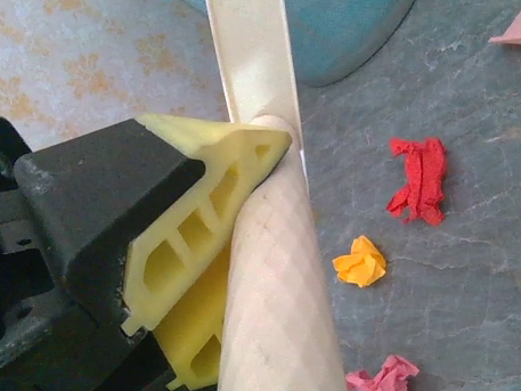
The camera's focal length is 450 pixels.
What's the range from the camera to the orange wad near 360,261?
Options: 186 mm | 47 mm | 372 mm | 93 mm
372 mm
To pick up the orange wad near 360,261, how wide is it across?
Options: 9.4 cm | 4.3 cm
4.3 cm
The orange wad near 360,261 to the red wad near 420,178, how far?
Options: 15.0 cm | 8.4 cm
8.4 cm
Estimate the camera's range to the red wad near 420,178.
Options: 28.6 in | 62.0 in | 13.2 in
13.2 in
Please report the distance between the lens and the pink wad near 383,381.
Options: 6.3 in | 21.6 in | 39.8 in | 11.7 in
11.7 in
